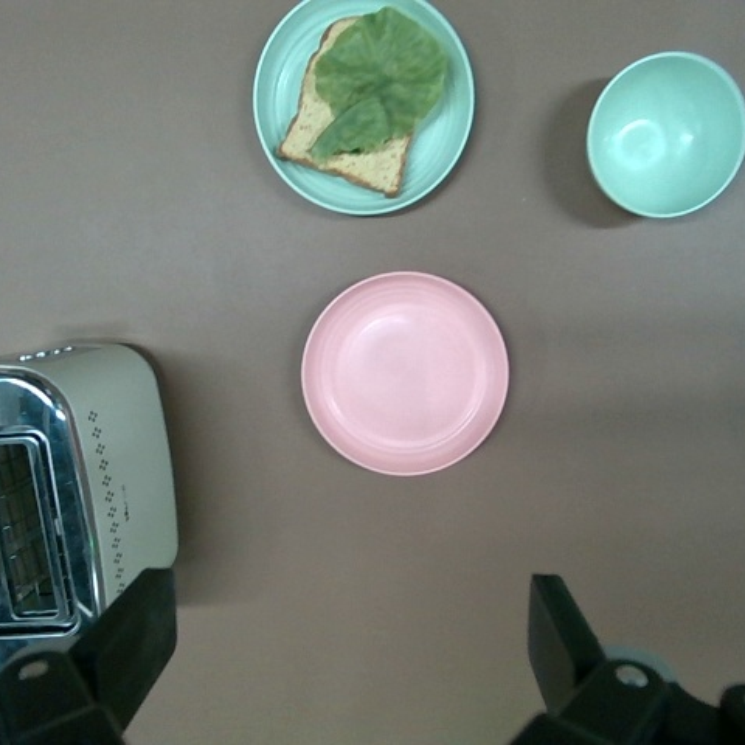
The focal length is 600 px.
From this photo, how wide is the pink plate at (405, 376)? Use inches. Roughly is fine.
about 8 in

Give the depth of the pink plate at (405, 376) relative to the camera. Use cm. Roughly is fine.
about 60 cm

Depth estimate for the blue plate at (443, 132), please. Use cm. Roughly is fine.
about 56 cm

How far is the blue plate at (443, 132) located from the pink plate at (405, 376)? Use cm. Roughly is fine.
about 23 cm

